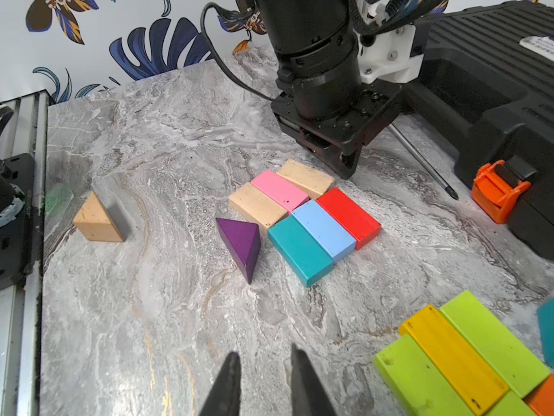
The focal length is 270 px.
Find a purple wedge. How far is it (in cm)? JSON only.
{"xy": [242, 241], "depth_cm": 23.3}
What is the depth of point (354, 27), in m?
0.208
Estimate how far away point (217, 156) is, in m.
0.353
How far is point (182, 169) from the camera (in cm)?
33.9
